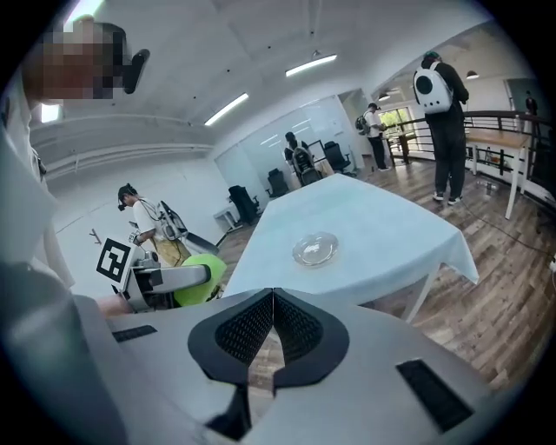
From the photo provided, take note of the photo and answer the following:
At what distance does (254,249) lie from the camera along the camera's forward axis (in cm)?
67.9

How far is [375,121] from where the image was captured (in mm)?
2140

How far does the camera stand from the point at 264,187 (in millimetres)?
4242

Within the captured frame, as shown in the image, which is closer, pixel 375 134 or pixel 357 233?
pixel 357 233

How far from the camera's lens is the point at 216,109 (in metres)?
2.88

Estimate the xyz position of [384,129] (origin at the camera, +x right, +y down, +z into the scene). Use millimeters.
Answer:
(2646, -2288, 2285)

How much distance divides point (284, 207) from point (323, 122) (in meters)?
3.83

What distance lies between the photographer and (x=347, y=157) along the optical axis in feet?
11.00

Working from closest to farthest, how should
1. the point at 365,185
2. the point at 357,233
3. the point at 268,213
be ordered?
the point at 357,233
the point at 365,185
the point at 268,213

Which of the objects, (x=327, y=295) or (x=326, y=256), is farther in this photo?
(x=326, y=256)

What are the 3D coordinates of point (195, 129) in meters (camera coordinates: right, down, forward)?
(-2.491, -2.844, 3.145)

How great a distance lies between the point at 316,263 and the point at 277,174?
3.86m

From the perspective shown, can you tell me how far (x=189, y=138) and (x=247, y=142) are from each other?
1.74 m

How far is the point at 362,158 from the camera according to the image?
355.2cm

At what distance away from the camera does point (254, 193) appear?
4.36 meters

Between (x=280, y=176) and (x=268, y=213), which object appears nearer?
(x=268, y=213)

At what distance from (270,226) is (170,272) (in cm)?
73.6

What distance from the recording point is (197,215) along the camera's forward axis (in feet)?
10.13

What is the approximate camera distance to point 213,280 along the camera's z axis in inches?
6.62

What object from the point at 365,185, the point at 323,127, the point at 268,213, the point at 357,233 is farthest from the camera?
the point at 323,127

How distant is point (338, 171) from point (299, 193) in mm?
2852

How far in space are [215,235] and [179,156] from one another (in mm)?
2442

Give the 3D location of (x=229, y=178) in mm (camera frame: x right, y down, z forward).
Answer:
(-1621, -1476, 4225)
